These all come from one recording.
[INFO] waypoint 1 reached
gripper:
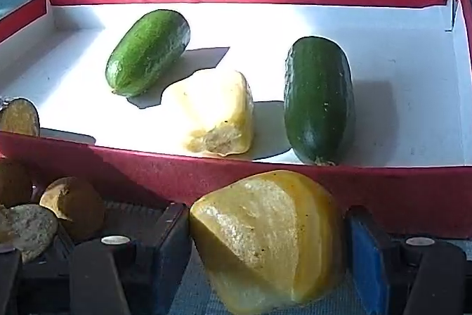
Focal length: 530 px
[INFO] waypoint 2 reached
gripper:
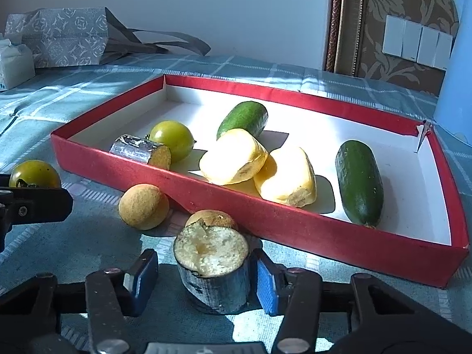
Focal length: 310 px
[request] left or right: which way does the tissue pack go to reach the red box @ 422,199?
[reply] right
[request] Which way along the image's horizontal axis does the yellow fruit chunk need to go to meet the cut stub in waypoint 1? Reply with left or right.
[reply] left
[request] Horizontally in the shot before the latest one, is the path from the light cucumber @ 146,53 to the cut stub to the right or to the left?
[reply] left
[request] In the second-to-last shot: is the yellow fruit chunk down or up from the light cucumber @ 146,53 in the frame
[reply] down
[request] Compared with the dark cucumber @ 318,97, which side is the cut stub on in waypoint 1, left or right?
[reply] left
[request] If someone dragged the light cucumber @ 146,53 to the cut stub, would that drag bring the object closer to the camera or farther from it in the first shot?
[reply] closer
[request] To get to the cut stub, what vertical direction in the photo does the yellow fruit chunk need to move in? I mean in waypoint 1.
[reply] down
